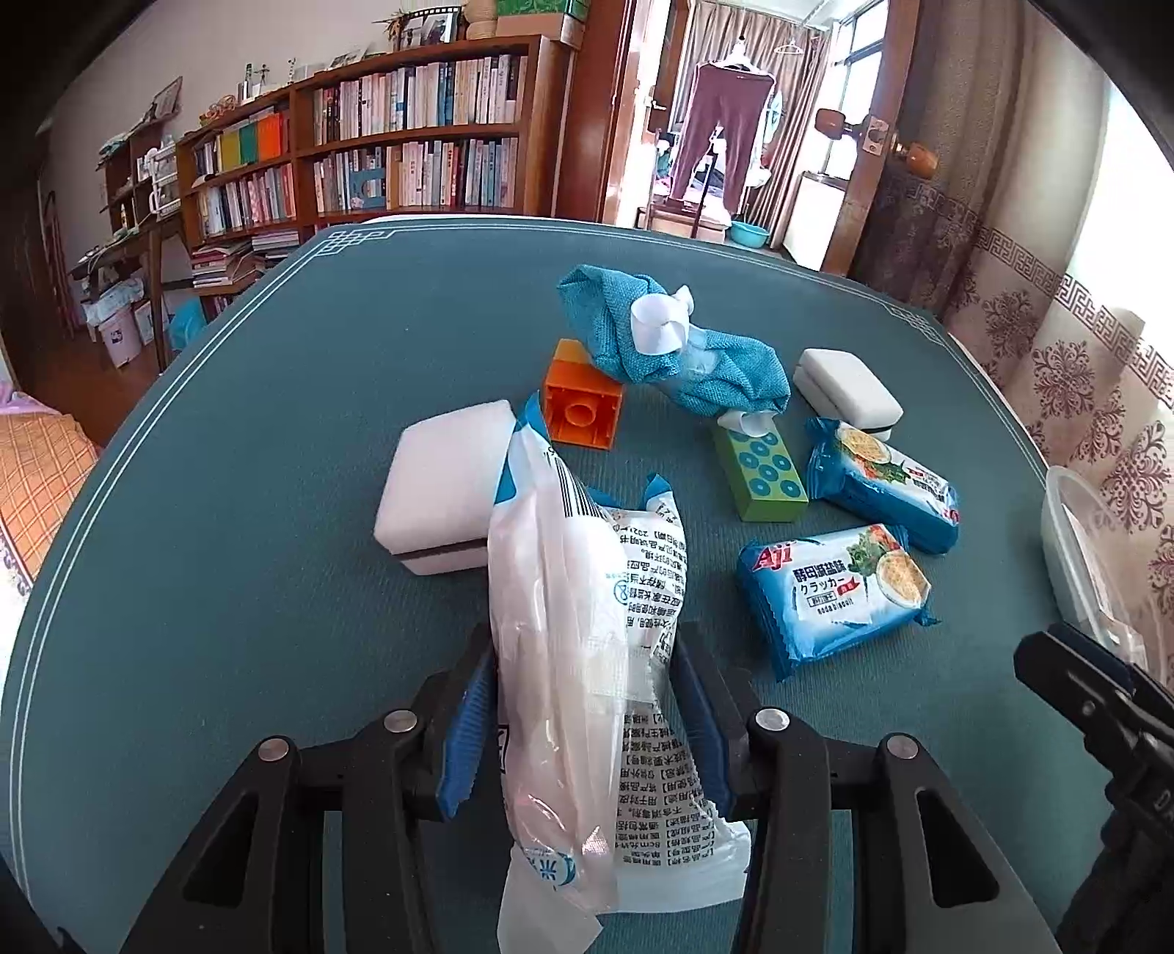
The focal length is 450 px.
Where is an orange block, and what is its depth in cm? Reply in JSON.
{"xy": [582, 404], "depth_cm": 18.5}
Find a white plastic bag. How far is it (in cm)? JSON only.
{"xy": [587, 660], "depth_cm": 9.0}
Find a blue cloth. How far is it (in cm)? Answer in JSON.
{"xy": [737, 372], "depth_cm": 18.1}
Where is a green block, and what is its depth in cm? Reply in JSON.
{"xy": [763, 470], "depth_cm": 18.5}
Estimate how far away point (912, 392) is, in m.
0.290
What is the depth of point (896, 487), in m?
0.180
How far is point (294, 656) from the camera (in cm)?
12.7
